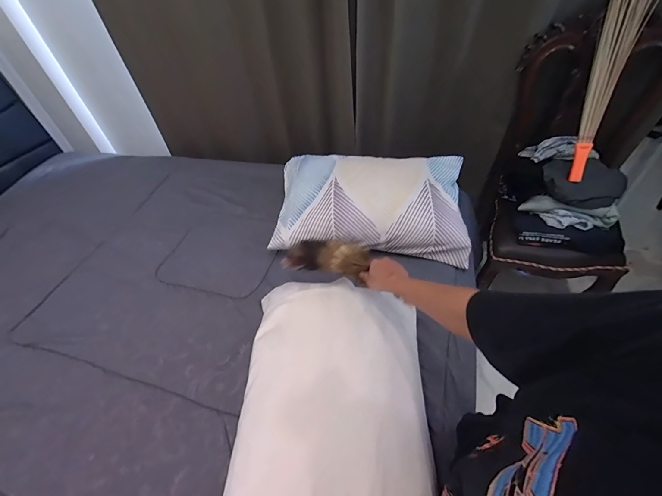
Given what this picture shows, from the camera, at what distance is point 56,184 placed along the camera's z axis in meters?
1.353

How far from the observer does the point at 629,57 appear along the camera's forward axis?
92.1 cm

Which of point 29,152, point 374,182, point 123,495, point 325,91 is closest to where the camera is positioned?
point 123,495

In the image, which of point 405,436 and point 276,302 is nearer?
point 405,436

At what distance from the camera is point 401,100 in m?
1.300

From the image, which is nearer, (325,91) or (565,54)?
(565,54)

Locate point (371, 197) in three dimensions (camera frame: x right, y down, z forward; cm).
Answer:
(12.1, -15.2, 96.0)

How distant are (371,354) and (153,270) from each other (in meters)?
0.789

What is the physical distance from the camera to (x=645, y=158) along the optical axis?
1063 millimetres

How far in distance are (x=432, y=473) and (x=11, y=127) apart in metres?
1.939

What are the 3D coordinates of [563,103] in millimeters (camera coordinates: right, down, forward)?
(773, -479, 1062)

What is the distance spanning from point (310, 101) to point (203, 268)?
0.779m

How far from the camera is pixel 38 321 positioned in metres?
0.942

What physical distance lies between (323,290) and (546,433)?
0.561m

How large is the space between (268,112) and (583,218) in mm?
1287

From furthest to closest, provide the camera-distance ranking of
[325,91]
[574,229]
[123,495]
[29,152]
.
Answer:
[29,152], [325,91], [574,229], [123,495]

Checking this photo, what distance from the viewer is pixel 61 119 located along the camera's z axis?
1510 millimetres

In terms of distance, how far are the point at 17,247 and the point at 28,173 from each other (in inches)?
17.76

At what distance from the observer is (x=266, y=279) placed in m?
1.004

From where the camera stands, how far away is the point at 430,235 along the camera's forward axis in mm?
941

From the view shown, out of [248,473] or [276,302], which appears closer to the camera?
[248,473]

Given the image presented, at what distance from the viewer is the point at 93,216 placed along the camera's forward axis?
1273 mm

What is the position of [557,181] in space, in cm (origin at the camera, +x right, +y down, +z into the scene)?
(76.3, -22.3, 107.0)
